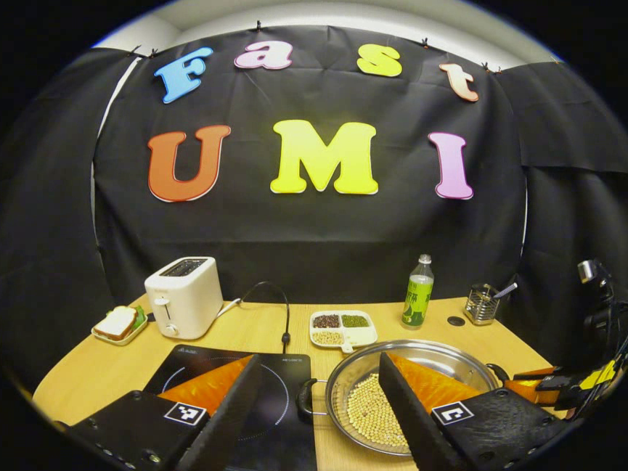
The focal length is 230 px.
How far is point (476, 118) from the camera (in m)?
0.59
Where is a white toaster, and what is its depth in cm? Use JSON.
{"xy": [184, 285], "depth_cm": 38.7}
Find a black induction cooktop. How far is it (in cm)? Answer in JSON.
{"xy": [271, 428], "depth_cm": 20.1}
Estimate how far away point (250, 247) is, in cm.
69.2
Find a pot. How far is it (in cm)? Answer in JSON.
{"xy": [435, 355], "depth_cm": 32.7}
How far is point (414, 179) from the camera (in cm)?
68.0
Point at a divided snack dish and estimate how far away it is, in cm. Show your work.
Pixel: (332, 323)
Endpoints: (309, 331), (376, 331)
Size in the image = 376 - 309 = 67 px
Physical size: about 14.3 cm
Distance from the camera = focal length * physical size / size in the image = 230 * 14.3 / 67 = 49.1 cm
